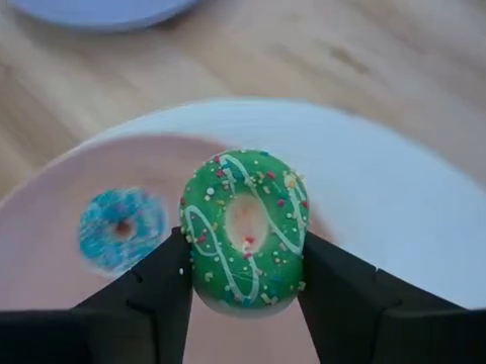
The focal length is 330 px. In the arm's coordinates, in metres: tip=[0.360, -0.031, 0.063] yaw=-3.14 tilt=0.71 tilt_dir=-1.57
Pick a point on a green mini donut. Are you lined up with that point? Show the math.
Green mini donut: pixel (244, 202)
Spot straight below the gripper: (239, 241)
Offset right in the image ≈ 0.000 m
Offset up in the image ≈ 0.007 m
Image right, in the arm's axes = (cos(yaw), sin(yaw)) = (cos(-3.14), sin(-3.14)) = (-1.000, -0.002)
Image up, in the arm's axes = (-sin(yaw), cos(yaw)) = (0.002, -1.000)
Move = offset right × image right + offset up × image up = 0.000 × (-1.000, -0.002) + 0.007 × (0.002, -1.000) = (0.000, -0.007) m
Target = tip + move = (0.360, -0.031) + (0.000, -0.007) = (0.360, -0.038) m
Distance to move = √(0.000² + (-0.007)²) = 0.007 m
Lined up (within 0.02 m)? 0.007 < 0.02, so yes
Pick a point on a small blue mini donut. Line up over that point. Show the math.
Small blue mini donut: pixel (123, 226)
Spot straight below the gripper: (239, 241)
Offset right in the image ≈ -0.054 m
Offset up in the image ≈ 0.018 m
Image right, in the arm's axes = (cos(yaw), sin(yaw)) = (cos(-3.14), sin(-3.14)) = (-1.000, -0.002)
Image up, in the arm's axes = (-sin(yaw), cos(yaw)) = (0.002, -1.000)
Move = offset right × image right + offset up × image up = -0.054 × (-1.000, -0.002) + 0.018 × (0.002, -1.000) = (0.054, -0.018) m
Target = tip + move = (0.360, -0.031) + (0.054, -0.018) = (0.414, -0.049) m
Distance to move = √(0.054² + (-0.018)²) = 0.057 m
Lined up already (within 0.02 m)? 0.057 ≥ 0.02, so no
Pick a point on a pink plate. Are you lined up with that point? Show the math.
Pink plate: pixel (19, 271)
Spot straight below the gripper: (239, 241)
Offset right in the image ≈ -0.108 m
Offset up in the image ≈ -0.004 m
Image right, in the arm's axes = (cos(yaw), sin(yaw)) = (cos(-3.14), sin(-3.14)) = (-1.000, -0.002)
Image up, in the arm's axes = (-sin(yaw), cos(yaw)) = (0.002, -1.000)
Move = offset right × image right + offset up × image up = -0.108 × (-1.000, -0.002) + (-0.004) × (0.002, -1.000) = (0.108, 0.004) m
Target = tip + move = (0.360, -0.031) + (0.108, 0.004) = (0.468, -0.027) m
Distance to move = √(0.108² + 0.004²) = 0.108 m
Lined up (within 0.02 m)? 0.108 ≥ 0.02, so no
